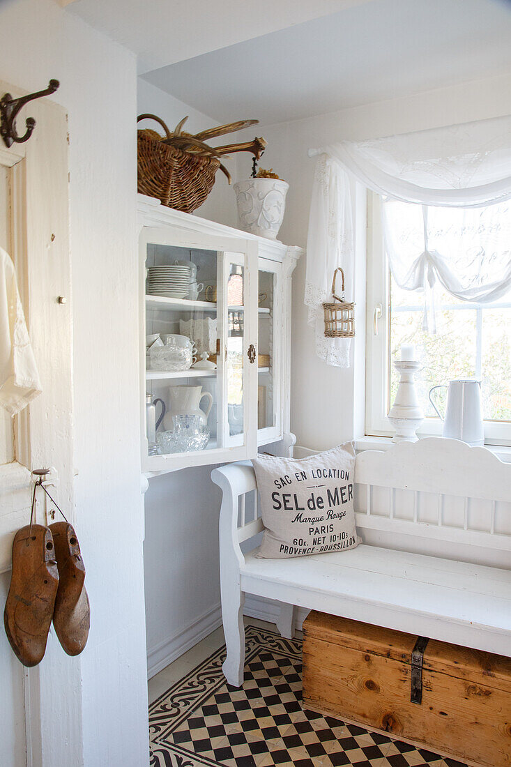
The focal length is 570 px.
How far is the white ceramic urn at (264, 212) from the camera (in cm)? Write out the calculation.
Opposite edges: (263, 178), (263, 237)
True span ≈ 24.9 cm
Span in the image = 237 - 178 = 59 px
Depth = focal length * true span / span in the image = 570 * 24.9 / 59 = 240.6 cm
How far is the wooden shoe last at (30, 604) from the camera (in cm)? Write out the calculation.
Opposite edges: (40, 525), (22, 664)
True span ≈ 30.8 cm
Span in the image = sqrt((40 - 22)^2 + (664 - 525)^2) = 140 px
Depth = focal length * true span / span in the image = 570 * 30.8 / 140 = 125.4 cm
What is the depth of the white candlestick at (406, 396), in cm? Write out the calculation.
Opposite edges: (403, 360), (406, 442)
True span ≈ 35.3 cm
Span in the image = sqrt((406 - 403)^2 + (442 - 360)^2) = 82 px
Depth = focal length * true span / span in the image = 570 * 35.3 / 82 = 245.4 cm
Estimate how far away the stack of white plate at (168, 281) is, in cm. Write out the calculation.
Opposite edges: (146, 282), (189, 282)
True span ≈ 14.3 cm
Span in the image = 189 - 146 = 43 px
Depth = focal length * true span / span in the image = 570 * 14.3 / 43 = 189.6 cm
